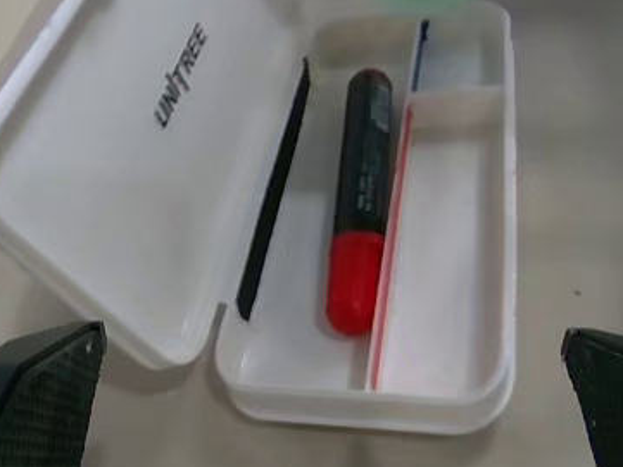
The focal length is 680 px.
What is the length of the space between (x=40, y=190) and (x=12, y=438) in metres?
0.116

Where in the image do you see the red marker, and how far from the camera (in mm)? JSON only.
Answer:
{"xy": [359, 202], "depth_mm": 243}

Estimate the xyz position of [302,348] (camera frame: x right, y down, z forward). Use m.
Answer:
(-0.003, 0.039, 0.225)

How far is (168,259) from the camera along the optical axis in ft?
0.718

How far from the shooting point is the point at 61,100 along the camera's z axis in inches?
7.24

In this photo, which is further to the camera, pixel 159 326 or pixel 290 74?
pixel 290 74

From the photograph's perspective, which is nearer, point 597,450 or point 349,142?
point 597,450

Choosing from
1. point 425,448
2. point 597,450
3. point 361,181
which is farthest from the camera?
point 361,181

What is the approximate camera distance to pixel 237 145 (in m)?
0.266

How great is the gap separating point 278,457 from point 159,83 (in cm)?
12.6

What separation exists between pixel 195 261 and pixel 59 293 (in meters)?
0.063

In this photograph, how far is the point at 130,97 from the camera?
211 mm

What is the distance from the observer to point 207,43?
25.7cm

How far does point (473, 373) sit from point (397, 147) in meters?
0.100

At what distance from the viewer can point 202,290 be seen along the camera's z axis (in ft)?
0.769

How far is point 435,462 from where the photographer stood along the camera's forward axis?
0.634 ft

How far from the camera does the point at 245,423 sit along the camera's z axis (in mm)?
215

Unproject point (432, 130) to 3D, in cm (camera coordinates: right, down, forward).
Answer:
(4.8, -4.1, 27.8)
